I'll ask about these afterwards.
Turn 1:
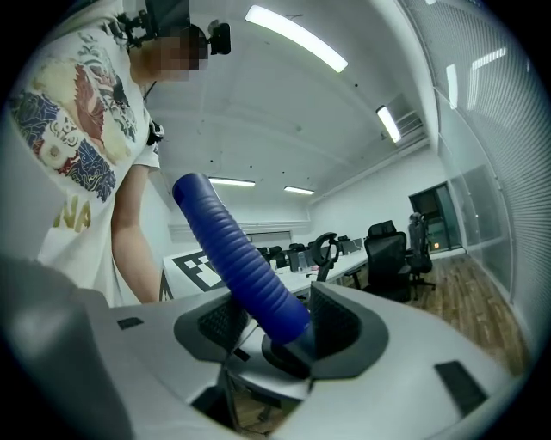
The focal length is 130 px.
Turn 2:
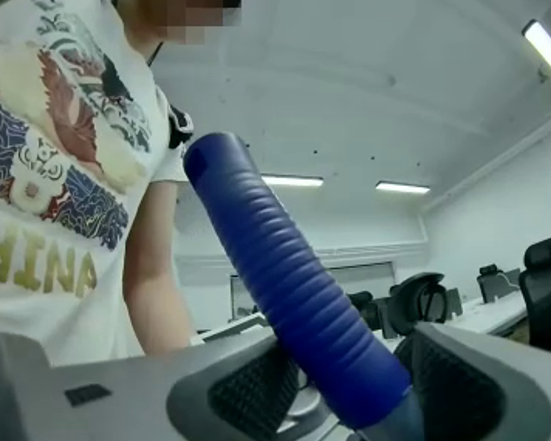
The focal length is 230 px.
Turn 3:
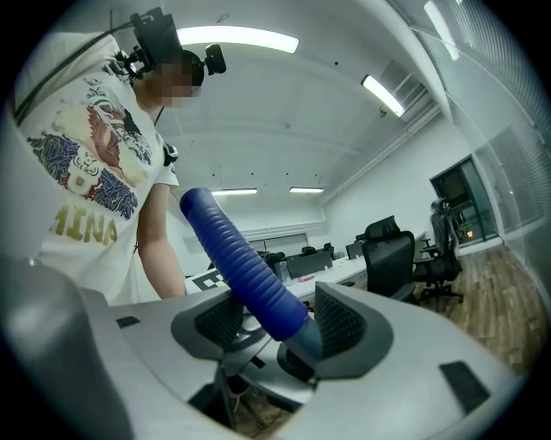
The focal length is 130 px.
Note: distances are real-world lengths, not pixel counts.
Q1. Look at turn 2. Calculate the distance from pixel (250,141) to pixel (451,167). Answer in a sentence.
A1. I'd say 415 centimetres.

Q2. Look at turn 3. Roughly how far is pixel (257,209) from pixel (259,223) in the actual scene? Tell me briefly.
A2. roughly 52 centimetres

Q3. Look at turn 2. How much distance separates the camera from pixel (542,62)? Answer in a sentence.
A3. I'd estimate 143 centimetres.

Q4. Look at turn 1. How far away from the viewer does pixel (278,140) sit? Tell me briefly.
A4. Roughly 284 centimetres.

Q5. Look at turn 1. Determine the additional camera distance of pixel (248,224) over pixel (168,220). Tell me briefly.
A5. By about 128 centimetres.

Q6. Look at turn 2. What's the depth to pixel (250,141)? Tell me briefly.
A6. Approximately 367 centimetres.

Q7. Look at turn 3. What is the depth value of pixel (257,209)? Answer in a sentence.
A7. Pixel (257,209) sits about 470 centimetres away.

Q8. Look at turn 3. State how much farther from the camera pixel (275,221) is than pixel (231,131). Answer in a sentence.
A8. It's 254 centimetres farther away.

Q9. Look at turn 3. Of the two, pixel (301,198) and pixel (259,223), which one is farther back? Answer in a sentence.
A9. Pixel (301,198) is the more distant one.

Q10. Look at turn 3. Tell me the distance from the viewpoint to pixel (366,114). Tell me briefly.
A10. Estimated at 215 centimetres.

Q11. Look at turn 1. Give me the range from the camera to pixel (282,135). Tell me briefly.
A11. Maybe 269 centimetres.

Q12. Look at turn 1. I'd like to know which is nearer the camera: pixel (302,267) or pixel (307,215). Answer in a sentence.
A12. Pixel (302,267) is closest.

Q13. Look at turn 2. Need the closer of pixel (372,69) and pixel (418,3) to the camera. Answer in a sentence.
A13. Pixel (418,3) is closest.

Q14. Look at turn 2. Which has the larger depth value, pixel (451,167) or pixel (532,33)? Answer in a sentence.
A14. Pixel (451,167) is the farther one.

